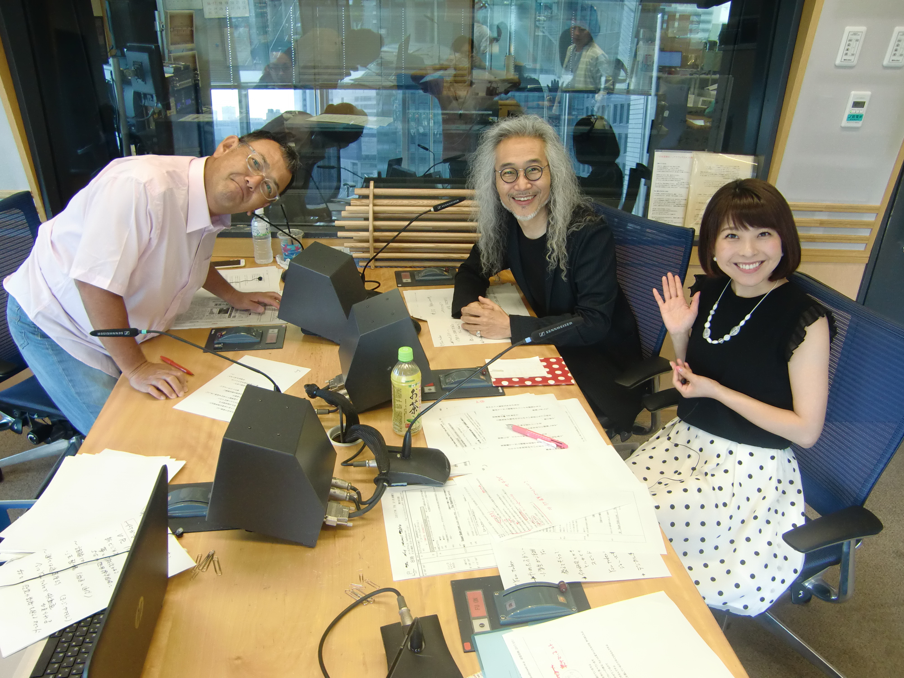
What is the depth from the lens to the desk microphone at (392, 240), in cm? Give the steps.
Opposite edges: (362, 281), (463, 196)
Real span parallel to the image plane ≈ 42.0 cm
Span in pixels = √((463 − 362)² + (281 − 196)²) = 132 px
Focal length ≈ 730 px
Depth = focal length × real span / span in pixels = 730 × 42.0 / 132 = 232.3 cm
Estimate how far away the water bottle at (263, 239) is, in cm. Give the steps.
Opposite edges: (258, 208), (264, 264)
Real span parallel to the image plane ≈ 20.4 cm
Span in pixels = √((264 − 258)² + (264 − 208)²) = 56 px
Depth = focal length × real span / span in pixels = 730 × 20.4 / 56 = 265.9 cm
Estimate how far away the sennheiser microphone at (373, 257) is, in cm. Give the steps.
Opposite edges: (361, 280), (462, 197)
Real span parallel to the image plane ≈ 41.8 cm
Span in pixels = √((462 − 361)² + (280 − 197)²) = 131 px
Depth = focal length × real span / span in pixels = 730 × 41.8 / 131 = 232.9 cm
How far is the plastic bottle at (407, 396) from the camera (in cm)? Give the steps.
Opposite edges: (403, 346), (403, 434)
Real span parallel to the image plane ≈ 20.0 cm
Span in pixels = 434 − 346 = 88 px
Depth = focal length × real span / span in pixels = 730 × 20.0 / 88 = 165.9 cm
